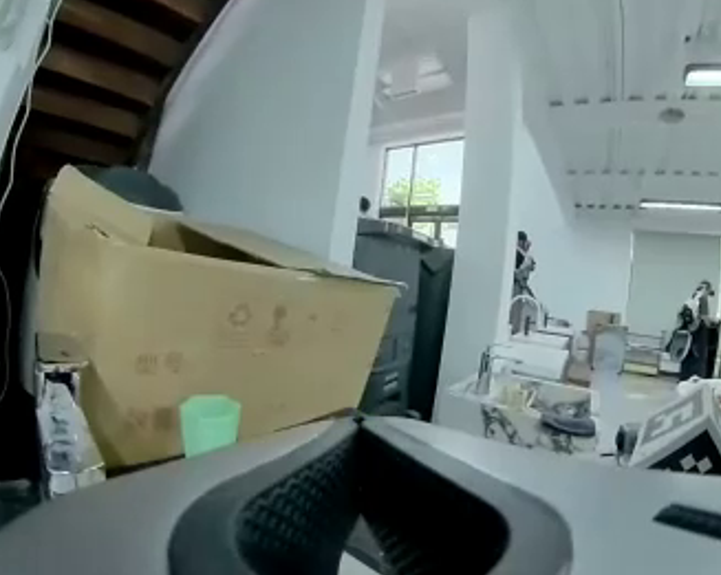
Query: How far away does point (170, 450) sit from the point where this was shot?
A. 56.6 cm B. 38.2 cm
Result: B
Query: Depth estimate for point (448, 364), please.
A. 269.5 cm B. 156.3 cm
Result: B
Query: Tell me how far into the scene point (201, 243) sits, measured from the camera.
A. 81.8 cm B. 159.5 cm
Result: A
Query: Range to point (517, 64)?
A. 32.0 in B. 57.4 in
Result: B
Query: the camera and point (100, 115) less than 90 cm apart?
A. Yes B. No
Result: B
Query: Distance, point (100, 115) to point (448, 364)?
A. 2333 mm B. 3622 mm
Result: A
